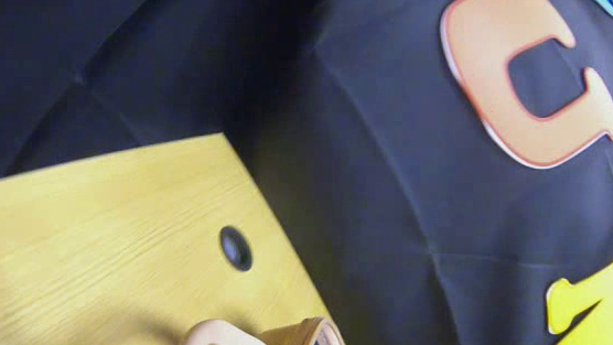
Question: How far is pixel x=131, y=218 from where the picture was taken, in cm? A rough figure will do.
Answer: 23 cm.

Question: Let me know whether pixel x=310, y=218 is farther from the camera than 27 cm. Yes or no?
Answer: Yes.

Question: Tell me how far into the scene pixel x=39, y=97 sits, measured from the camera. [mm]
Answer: 373 mm.

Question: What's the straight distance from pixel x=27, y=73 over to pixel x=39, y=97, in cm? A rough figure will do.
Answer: 5 cm.

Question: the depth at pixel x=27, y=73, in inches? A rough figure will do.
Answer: 13 in.

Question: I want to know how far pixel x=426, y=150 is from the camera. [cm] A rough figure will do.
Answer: 42 cm.

